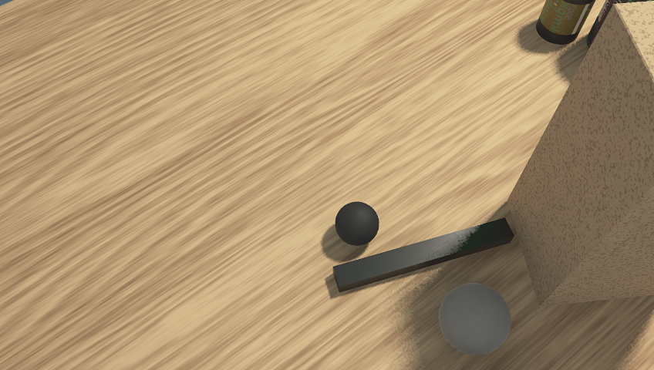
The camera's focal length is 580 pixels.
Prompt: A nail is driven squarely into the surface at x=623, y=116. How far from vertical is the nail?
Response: 90°

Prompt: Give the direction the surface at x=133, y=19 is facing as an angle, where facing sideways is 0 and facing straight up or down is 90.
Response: 90°

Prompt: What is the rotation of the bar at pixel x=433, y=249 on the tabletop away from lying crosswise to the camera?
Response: 17°

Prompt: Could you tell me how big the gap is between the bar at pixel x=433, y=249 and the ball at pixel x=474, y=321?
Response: 4 centimetres

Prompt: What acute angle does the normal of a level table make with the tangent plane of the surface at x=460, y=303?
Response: 55°

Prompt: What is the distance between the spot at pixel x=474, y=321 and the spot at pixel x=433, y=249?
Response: 9 centimetres

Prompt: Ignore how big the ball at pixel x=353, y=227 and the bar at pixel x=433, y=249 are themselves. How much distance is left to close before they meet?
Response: 1 centimetre

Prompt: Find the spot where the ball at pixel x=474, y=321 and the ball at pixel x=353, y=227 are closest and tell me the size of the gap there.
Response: 8 centimetres

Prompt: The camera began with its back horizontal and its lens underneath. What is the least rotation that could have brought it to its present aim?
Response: 31°

